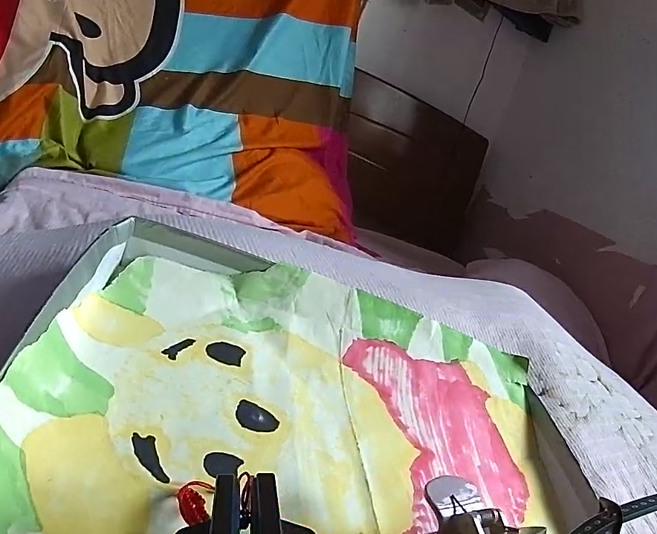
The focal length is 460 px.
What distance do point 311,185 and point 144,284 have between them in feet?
3.116

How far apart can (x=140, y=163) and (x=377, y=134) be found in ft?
2.899

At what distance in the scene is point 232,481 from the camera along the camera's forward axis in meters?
0.103

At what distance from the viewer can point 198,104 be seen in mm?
1110

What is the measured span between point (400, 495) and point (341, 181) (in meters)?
1.267

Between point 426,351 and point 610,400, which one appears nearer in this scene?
point 426,351

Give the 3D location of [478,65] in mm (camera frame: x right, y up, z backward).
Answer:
(616, 819, -1631)

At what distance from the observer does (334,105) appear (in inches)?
53.87

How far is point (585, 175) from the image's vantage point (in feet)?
4.465

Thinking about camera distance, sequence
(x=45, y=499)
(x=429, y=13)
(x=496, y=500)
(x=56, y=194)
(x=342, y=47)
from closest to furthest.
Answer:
(x=45, y=499)
(x=496, y=500)
(x=56, y=194)
(x=342, y=47)
(x=429, y=13)

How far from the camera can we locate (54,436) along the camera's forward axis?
0.429 feet

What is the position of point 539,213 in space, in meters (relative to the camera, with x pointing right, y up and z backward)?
(0.753, 0.222, -1.507)

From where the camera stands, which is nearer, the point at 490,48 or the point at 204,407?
the point at 204,407

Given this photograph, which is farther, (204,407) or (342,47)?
(342,47)

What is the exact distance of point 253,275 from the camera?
0.294m

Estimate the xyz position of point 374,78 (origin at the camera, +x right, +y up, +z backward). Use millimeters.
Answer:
(184, 668, -1511)

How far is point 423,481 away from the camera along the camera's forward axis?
0.753ft

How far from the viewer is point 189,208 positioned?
91.1cm

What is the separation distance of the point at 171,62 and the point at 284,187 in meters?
0.478

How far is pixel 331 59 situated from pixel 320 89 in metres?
0.119

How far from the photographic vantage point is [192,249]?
0.283m

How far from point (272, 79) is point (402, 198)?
2.211 feet

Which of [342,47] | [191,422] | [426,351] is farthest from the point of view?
[342,47]
